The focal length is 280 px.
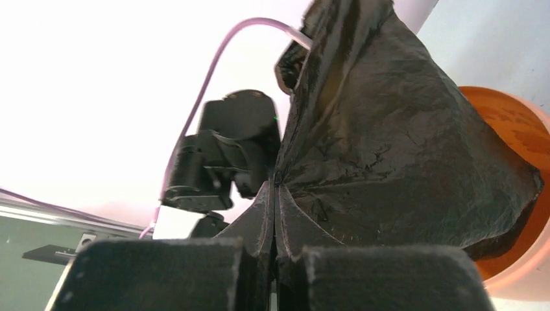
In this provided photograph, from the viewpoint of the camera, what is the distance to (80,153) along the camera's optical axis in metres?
0.720

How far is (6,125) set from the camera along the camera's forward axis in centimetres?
64.7

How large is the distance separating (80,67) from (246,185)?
59.4 centimetres

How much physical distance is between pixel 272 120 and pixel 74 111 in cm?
66.9

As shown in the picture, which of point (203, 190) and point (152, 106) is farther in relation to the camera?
point (152, 106)

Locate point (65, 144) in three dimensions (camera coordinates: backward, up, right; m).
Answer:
(-0.700, 0.029, -0.535)

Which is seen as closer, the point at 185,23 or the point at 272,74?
the point at 185,23

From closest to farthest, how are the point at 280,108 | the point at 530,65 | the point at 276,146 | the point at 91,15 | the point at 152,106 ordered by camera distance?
the point at 276,146, the point at 530,65, the point at 91,15, the point at 152,106, the point at 280,108

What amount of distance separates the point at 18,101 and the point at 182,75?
368 mm

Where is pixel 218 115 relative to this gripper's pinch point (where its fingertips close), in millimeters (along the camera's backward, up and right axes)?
(-79, 50, -47)

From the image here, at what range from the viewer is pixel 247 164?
0.244 meters

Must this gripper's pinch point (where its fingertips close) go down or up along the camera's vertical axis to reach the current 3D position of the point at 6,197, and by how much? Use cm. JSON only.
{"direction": "down", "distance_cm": 9.1}

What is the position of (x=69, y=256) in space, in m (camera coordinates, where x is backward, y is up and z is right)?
(-0.718, -0.262, -0.539)

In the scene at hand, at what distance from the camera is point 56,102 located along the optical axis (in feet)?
2.139

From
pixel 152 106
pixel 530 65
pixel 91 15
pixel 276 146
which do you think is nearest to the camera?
pixel 276 146

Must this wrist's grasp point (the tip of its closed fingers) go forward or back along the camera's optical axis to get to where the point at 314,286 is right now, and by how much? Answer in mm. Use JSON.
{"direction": "back", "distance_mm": 118}

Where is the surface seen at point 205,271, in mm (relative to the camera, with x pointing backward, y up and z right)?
(-31, -13, -8)

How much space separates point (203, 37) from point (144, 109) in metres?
0.237

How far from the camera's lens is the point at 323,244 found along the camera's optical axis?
0.073 metres

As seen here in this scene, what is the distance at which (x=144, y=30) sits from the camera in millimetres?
634

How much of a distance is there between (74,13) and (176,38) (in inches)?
8.09

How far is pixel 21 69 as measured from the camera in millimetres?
606

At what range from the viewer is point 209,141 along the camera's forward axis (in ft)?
0.778

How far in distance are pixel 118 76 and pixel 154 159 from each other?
0.778 ft

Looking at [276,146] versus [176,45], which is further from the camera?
[176,45]

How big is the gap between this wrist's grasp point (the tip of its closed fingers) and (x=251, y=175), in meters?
0.110

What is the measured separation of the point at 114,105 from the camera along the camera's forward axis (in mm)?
689
